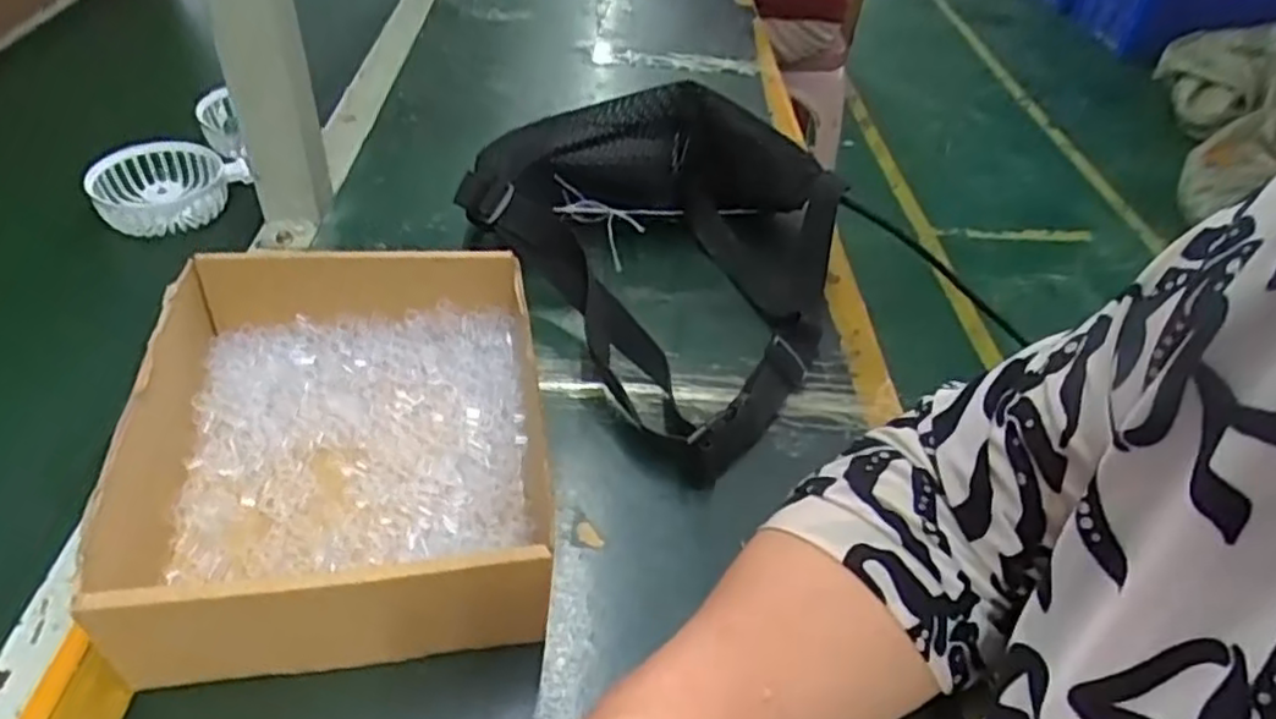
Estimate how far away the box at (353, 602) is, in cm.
38.5
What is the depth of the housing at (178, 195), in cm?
58.8
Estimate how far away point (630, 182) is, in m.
0.476
